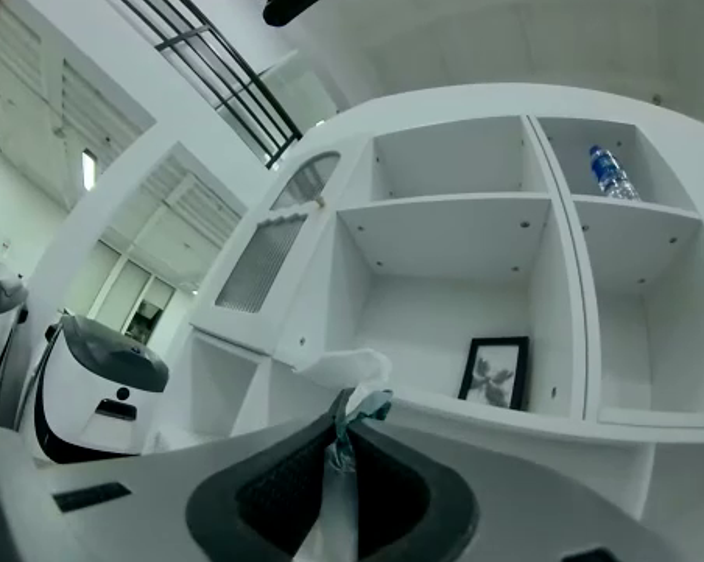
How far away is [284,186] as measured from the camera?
0.66 metres

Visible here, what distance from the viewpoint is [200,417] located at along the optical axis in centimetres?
45.9

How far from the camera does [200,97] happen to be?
1363 millimetres

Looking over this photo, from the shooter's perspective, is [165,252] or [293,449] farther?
[165,252]

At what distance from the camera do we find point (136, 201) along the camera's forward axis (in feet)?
7.28

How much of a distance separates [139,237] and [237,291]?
4444 millimetres

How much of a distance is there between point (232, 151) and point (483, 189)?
1.85 m

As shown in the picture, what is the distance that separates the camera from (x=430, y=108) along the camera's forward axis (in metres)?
1.27

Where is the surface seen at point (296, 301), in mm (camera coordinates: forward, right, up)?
(391, -94, -34)

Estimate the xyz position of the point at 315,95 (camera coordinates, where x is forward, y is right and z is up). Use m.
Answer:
(2.917, -0.489, 2.674)

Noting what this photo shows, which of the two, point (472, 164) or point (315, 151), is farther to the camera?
point (315, 151)

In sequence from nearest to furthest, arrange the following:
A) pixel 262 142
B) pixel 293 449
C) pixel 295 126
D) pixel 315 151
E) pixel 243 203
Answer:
pixel 293 449, pixel 315 151, pixel 243 203, pixel 262 142, pixel 295 126

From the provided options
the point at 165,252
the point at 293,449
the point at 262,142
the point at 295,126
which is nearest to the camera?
the point at 293,449

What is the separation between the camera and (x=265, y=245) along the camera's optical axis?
52.3 cm

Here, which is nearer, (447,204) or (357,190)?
(447,204)

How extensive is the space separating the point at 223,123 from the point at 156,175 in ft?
3.06

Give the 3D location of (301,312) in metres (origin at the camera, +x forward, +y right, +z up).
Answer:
(0.402, -0.088, -0.054)

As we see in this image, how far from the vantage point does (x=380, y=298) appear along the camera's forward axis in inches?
23.93

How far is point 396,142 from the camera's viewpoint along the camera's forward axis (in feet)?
2.00

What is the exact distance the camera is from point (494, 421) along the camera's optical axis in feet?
0.62

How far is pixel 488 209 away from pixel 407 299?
0.29 metres

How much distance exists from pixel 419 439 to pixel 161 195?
10.062 ft

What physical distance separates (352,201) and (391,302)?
263mm
